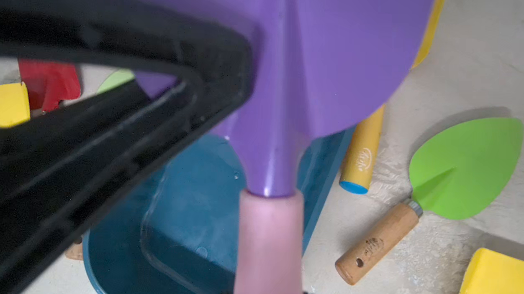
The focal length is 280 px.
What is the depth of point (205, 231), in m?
0.28
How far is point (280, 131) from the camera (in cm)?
7.5
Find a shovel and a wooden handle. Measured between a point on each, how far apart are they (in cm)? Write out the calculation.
Shovel: at (509, 293), depth ≈ 23.3 cm
Wooden handle: at (359, 260), depth ≈ 23.6 cm
Gap in the image plane ≈ 12.6 cm
Depth gap = 23.6 - 23.3 = 0.3 cm
Straight-line distance = √(gap in the image plane² + depth gap²) = √(12.6² + 0.3²) = 12.6 cm
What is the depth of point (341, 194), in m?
0.28
